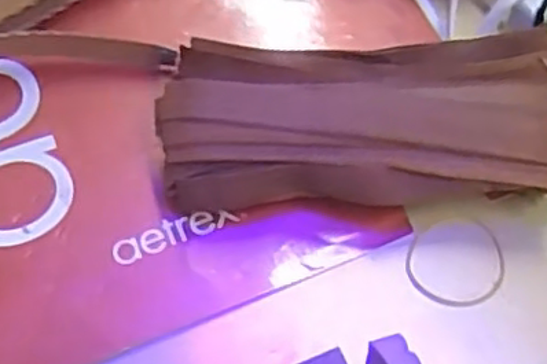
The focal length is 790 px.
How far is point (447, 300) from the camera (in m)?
0.381
